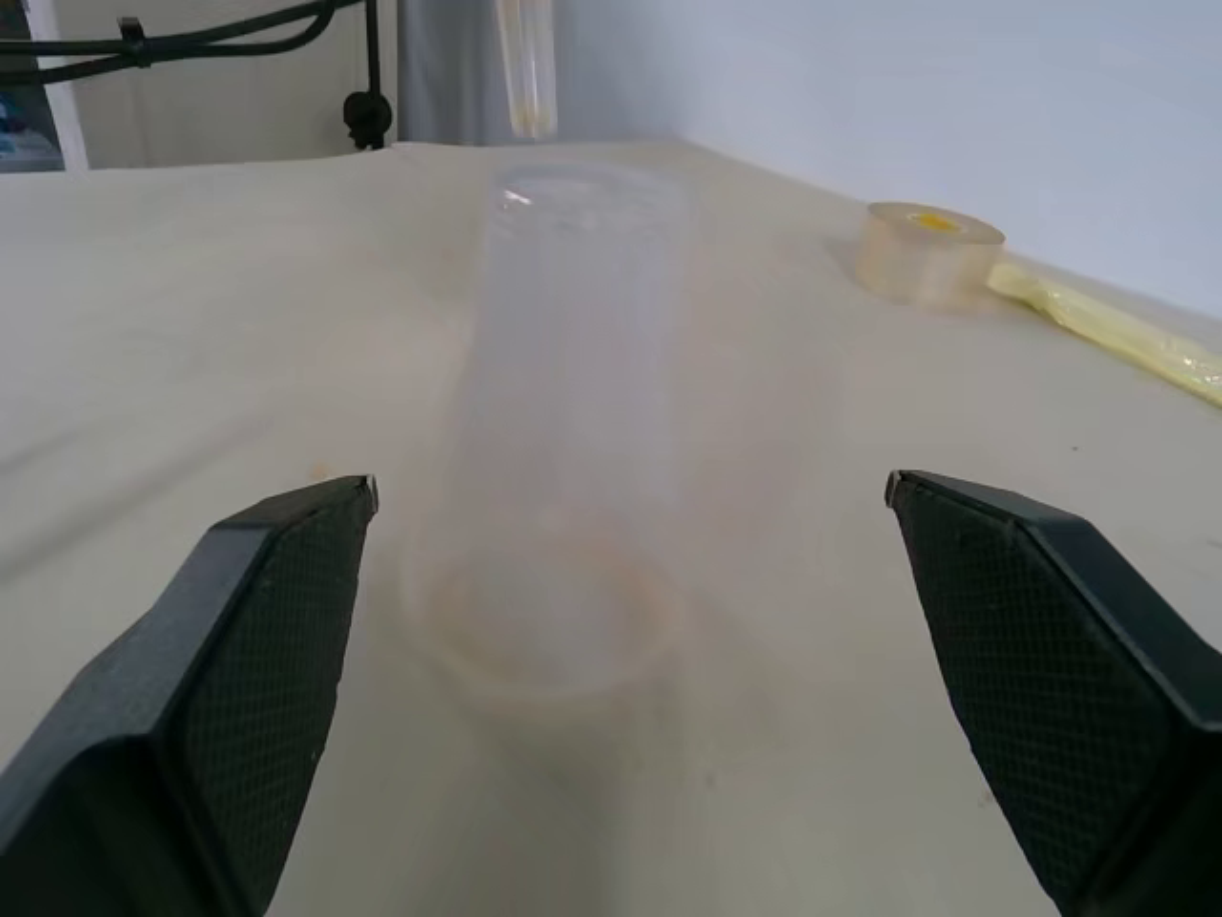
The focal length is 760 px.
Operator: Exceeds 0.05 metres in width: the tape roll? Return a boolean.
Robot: true
